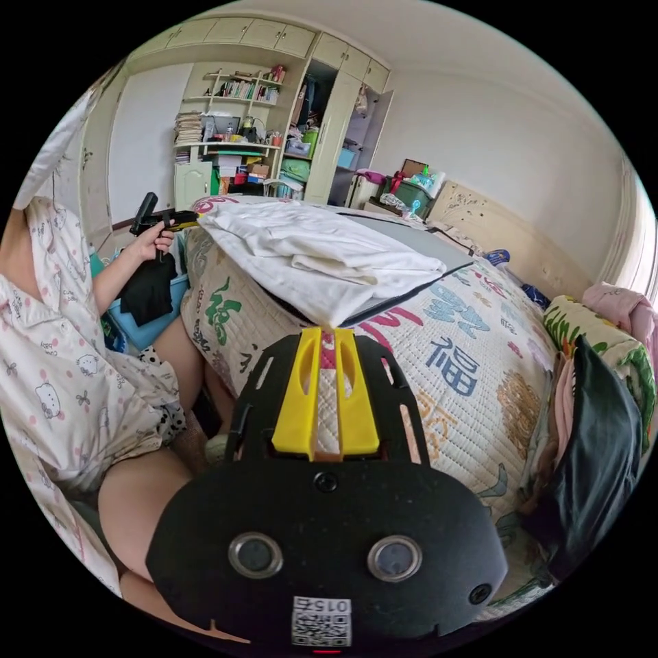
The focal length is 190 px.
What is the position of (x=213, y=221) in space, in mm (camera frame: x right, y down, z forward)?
(-318, -307, 422)

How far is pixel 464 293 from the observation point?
1.925ft

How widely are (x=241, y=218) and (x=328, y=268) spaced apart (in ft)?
1.15

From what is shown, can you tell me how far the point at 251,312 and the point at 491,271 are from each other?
1995mm

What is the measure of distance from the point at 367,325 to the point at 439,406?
0.17 metres

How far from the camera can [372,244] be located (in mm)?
486

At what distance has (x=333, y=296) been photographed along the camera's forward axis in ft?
0.99

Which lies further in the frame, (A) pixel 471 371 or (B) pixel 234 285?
(B) pixel 234 285

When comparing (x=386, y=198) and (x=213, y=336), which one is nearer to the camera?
(x=213, y=336)

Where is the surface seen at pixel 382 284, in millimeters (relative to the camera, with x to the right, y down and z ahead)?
(102, -97, 364)

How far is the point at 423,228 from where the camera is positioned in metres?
1.96

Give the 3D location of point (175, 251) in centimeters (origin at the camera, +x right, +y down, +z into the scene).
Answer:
(-89.9, -48.1, 86.1)

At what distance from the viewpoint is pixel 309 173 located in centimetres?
278.9

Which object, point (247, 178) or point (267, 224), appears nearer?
point (267, 224)

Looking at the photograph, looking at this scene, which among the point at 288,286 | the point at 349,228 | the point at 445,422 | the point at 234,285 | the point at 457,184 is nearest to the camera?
the point at 445,422

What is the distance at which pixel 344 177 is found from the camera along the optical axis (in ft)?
10.82

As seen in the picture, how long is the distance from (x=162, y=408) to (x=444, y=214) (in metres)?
3.61

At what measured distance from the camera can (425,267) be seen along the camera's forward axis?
0.51 m

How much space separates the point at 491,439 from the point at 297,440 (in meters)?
0.31

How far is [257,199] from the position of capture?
3.013ft

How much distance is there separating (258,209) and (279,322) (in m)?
0.54

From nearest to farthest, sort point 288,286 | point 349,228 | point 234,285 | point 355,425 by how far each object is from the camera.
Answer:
point 355,425 < point 288,286 < point 234,285 < point 349,228

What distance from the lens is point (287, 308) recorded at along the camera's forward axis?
0.952ft
